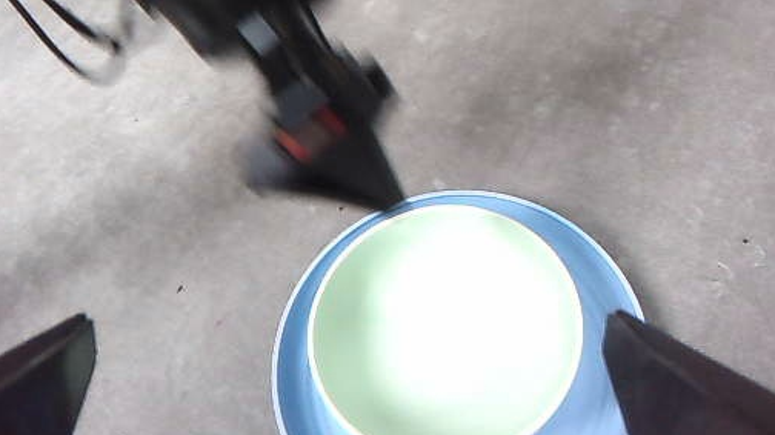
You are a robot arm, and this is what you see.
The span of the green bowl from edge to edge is 13.9 centimeters.
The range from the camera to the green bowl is 39.7 centimeters.
